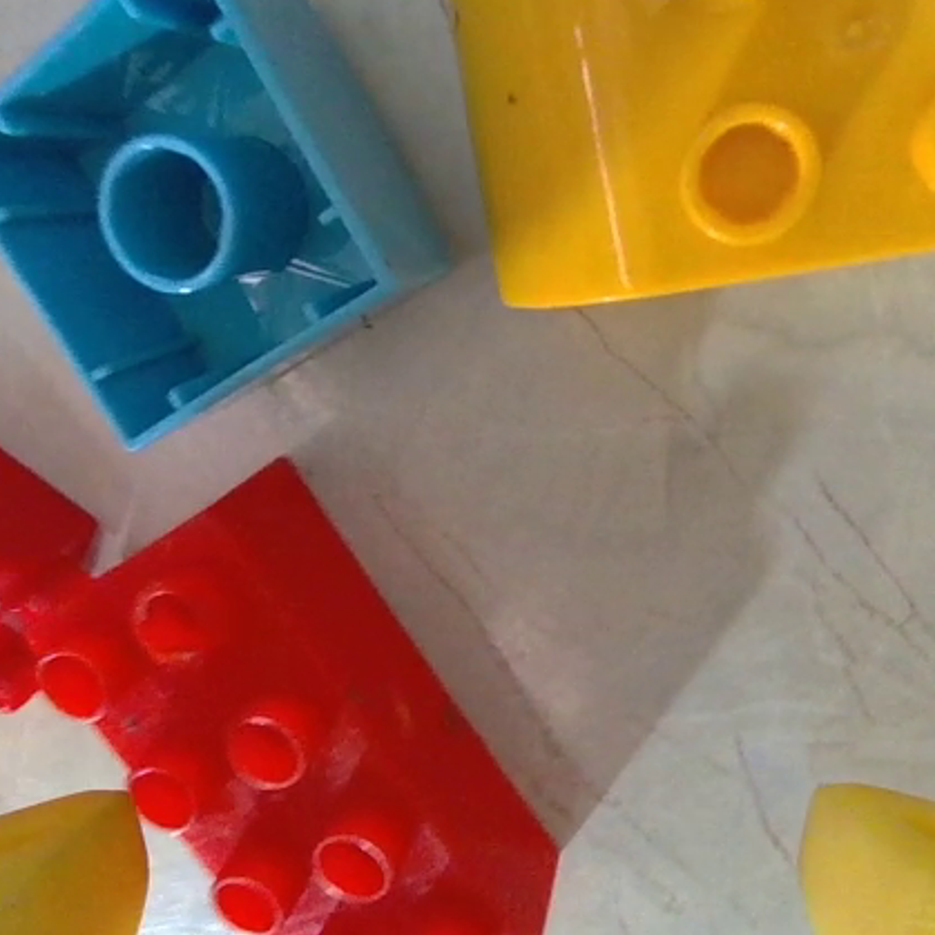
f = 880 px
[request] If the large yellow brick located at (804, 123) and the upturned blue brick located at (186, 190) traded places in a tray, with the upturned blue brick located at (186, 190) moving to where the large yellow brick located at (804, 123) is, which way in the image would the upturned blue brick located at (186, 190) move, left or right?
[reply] right
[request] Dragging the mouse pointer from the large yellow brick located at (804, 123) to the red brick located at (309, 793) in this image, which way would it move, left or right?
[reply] left
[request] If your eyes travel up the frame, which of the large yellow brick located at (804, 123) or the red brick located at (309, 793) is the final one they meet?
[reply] the large yellow brick
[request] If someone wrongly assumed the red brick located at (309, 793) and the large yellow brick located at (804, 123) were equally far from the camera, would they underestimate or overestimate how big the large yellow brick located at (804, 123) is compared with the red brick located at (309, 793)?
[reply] overestimate
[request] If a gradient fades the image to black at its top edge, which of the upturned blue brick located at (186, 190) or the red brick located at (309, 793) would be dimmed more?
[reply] the upturned blue brick
